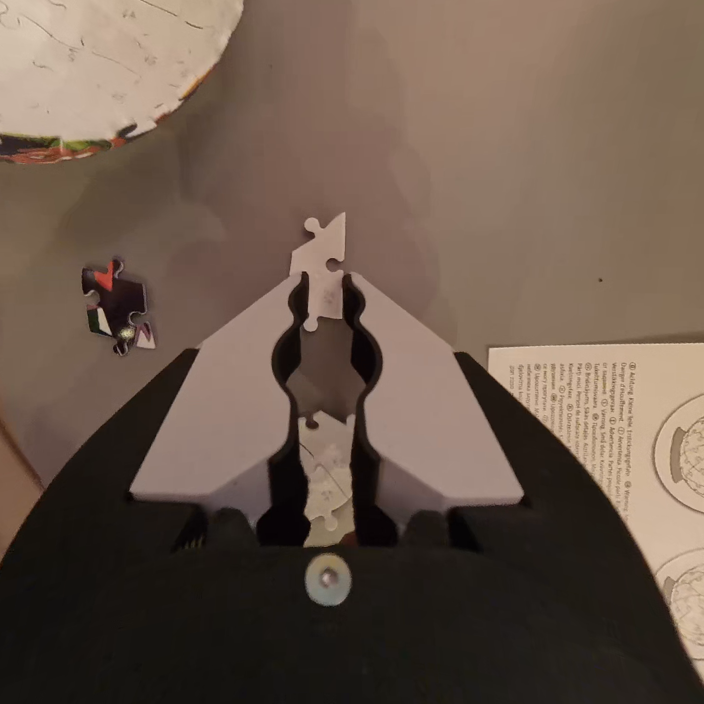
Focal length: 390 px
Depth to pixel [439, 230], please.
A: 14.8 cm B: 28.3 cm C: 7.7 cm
A: 14.8 cm
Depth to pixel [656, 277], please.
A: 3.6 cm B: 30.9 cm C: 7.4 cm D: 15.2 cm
D: 15.2 cm
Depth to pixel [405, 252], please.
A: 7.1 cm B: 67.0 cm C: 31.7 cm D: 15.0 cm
D: 15.0 cm
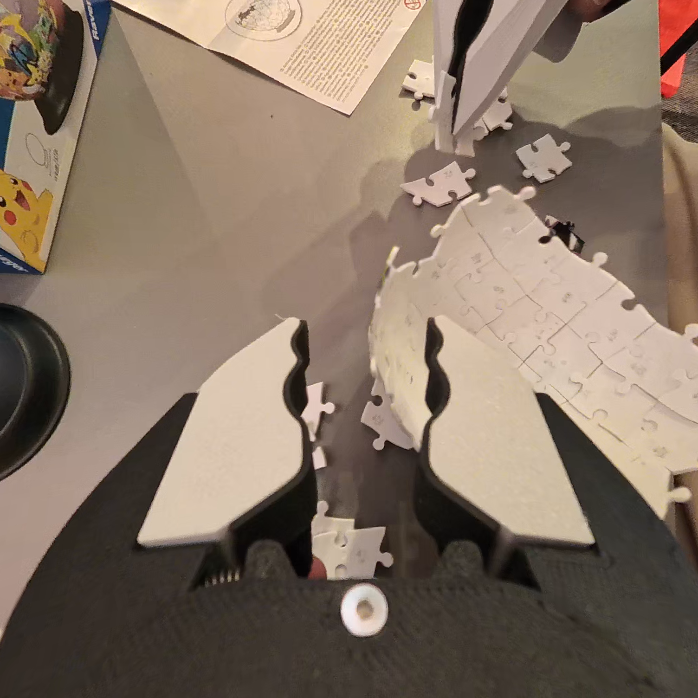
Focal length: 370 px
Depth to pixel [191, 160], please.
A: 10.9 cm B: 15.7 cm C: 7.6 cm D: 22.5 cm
D: 22.5 cm
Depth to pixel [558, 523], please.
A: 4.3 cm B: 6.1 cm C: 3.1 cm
B: 6.1 cm
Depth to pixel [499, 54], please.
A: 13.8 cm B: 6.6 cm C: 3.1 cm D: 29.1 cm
A: 13.8 cm
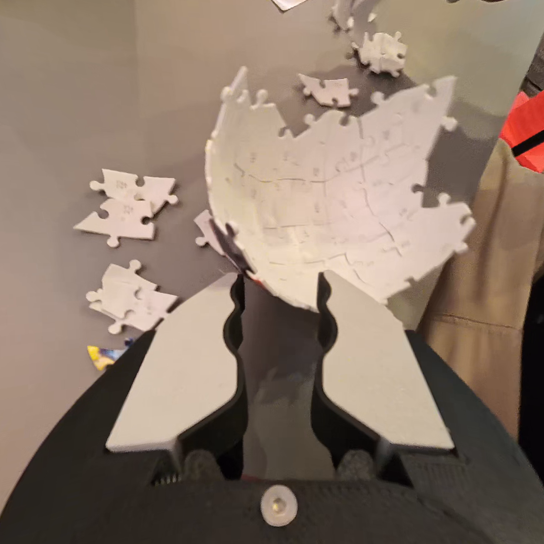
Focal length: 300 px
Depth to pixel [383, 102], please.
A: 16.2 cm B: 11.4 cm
A: 16.2 cm
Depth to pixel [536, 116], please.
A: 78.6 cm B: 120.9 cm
B: 120.9 cm
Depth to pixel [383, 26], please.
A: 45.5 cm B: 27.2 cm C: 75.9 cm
B: 27.2 cm
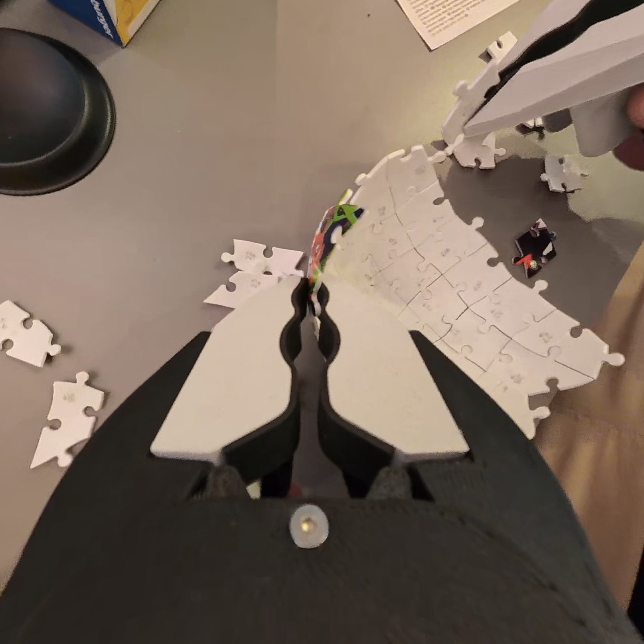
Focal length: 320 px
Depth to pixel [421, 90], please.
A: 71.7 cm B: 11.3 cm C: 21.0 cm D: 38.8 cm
C: 21.0 cm
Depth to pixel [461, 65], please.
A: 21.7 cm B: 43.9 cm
A: 21.7 cm
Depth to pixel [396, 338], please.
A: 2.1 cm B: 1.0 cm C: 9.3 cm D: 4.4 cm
C: 9.3 cm
